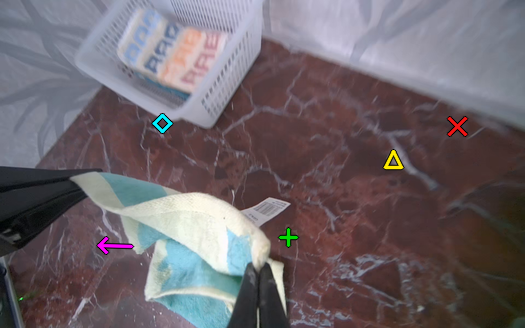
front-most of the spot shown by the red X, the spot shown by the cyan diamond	the spot shown by the red X
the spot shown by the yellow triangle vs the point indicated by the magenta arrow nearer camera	the spot shown by the yellow triangle
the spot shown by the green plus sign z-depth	26.4 centimetres
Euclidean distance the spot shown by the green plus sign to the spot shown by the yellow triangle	17.6 centimetres
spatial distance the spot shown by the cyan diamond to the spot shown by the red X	49.8 centimetres
